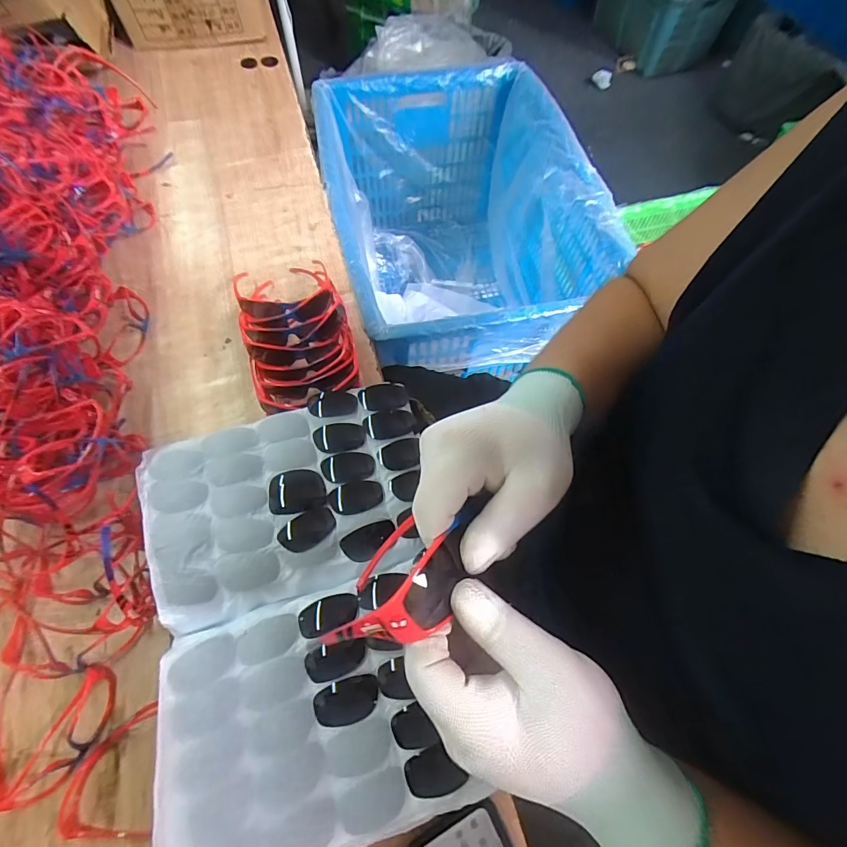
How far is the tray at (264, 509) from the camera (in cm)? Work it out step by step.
Edge pixels: (145, 550), (418, 462)
Physical size ≈ 30.5 cm
Size in the image = sqrt((418 - 145)^2 + (550 - 462)^2) = 287 px
Focal length ≈ 430 px
Distance from the camera = focal length * physical size / size in the image = 430 * 30.5 / 287 = 45.7 cm
